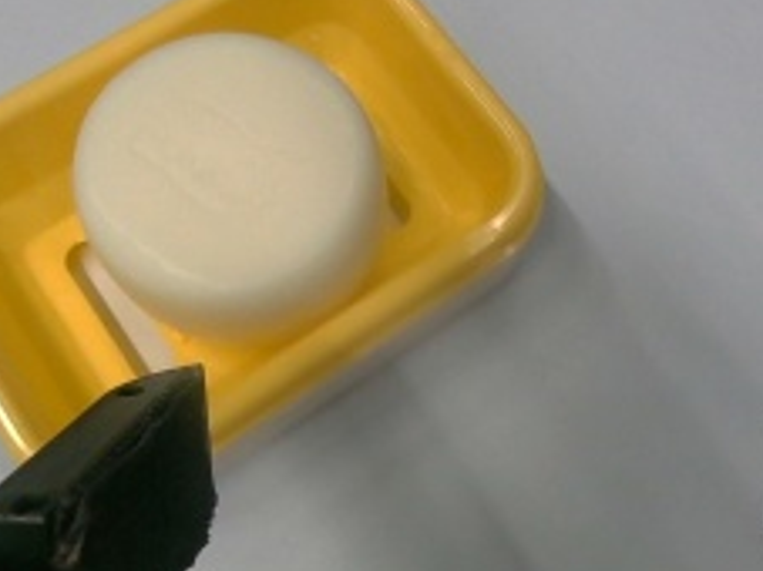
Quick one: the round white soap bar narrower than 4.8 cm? No
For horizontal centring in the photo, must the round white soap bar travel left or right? Right
